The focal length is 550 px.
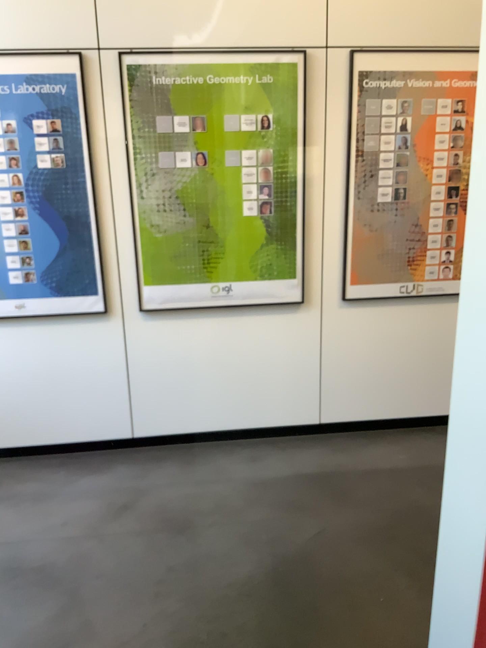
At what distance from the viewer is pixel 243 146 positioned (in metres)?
2.82

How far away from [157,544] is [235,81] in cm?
223

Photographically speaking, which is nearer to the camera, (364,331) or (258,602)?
(258,602)

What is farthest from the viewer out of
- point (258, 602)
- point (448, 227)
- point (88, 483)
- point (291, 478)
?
point (448, 227)

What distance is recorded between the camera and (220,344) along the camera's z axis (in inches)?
120

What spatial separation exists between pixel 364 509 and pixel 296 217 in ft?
4.96

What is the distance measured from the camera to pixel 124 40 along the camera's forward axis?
2.63 meters

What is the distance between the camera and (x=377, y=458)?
306 centimetres

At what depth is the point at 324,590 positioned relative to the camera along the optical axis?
2.13 m

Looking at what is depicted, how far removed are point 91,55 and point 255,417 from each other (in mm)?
2104

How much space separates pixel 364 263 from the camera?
305cm

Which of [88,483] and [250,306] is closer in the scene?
[88,483]

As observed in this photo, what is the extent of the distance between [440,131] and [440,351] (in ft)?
4.13

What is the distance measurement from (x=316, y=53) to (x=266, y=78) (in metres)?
0.28

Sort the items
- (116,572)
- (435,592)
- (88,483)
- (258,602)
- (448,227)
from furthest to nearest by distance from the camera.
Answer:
(448,227)
(116,572)
(258,602)
(435,592)
(88,483)

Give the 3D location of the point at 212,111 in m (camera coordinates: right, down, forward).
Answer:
(-0.15, -1.04, 2.76)

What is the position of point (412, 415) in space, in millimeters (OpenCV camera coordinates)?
(1055, 607, 3379)

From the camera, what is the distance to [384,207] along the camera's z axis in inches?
117

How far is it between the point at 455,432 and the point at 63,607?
170 centimetres

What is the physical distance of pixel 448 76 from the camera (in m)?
2.82

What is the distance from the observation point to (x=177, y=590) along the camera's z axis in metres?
2.13

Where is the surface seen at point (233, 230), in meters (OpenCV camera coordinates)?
(-0.05, -0.46, 2.91)

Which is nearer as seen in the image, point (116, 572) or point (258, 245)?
point (116, 572)
